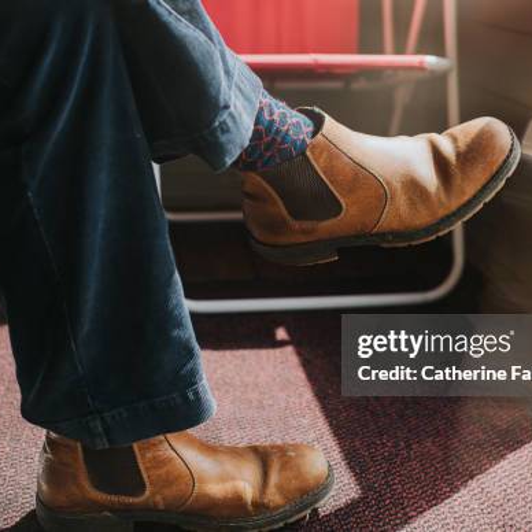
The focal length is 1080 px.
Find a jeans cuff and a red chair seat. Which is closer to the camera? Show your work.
Jeans cuff: at (141, 418), depth ≈ 103.3 cm
Red chair seat: at (337, 62), depth ≈ 147.3 cm
Depths: 103.3 < 147.3
Closer to the camera: jeans cuff
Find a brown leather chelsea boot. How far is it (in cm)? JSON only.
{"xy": [375, 188], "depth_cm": 115.2}
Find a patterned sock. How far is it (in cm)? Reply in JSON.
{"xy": [274, 136], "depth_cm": 108.7}
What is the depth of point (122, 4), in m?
0.94
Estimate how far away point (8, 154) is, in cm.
96.5
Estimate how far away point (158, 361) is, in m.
1.01
